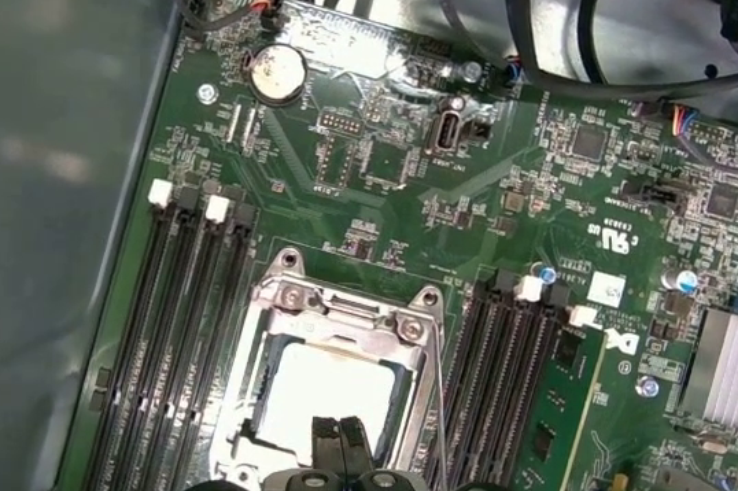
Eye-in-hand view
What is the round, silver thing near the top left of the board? It is a coin battery.
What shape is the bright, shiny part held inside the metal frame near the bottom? Roughly square
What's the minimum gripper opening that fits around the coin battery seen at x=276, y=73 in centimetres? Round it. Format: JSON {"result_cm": 2}
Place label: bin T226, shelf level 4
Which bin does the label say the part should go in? The label says it should go in bin T226.
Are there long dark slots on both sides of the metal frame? Yes, there are long dark slots to the left and right of the frame.
